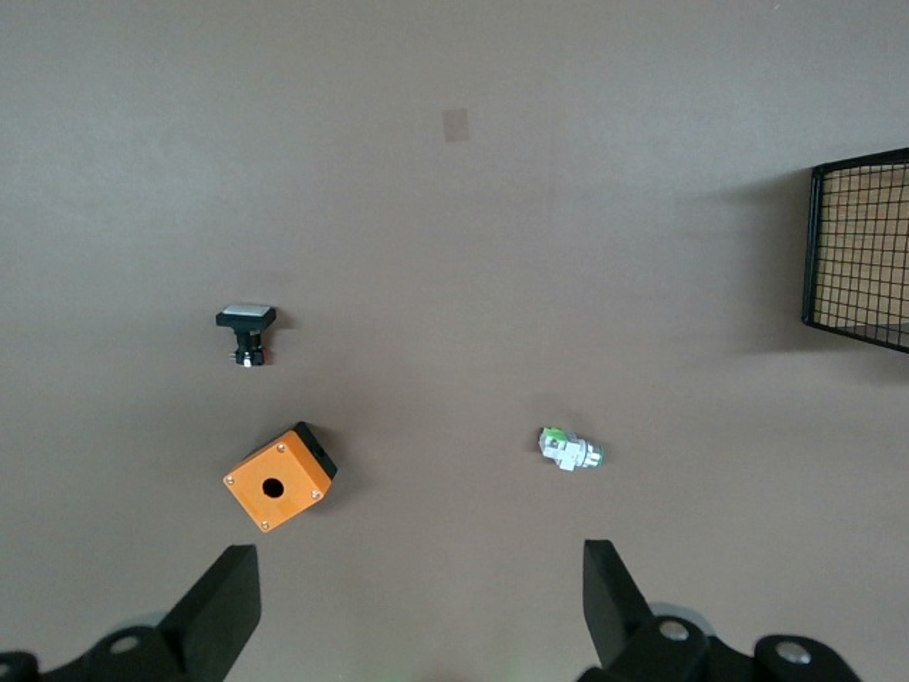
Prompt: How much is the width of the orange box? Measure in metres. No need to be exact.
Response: 0.10 meters.

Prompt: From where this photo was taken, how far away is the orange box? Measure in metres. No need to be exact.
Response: 0.54 meters.

